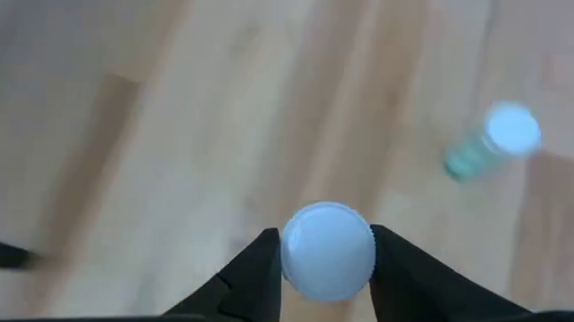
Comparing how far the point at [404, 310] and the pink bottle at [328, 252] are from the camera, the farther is the pink bottle at [328, 252].
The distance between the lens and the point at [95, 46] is 27.4 cm.
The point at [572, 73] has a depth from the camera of 26.2 cm.
